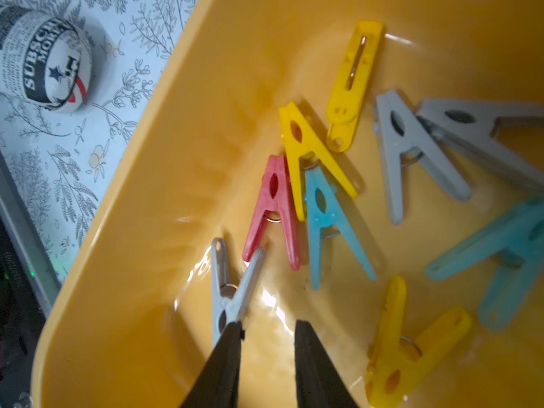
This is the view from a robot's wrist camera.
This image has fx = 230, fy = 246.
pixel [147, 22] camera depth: 162 mm
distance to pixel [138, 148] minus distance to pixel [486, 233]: -21 mm
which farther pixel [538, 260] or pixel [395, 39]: Pixel [395, 39]
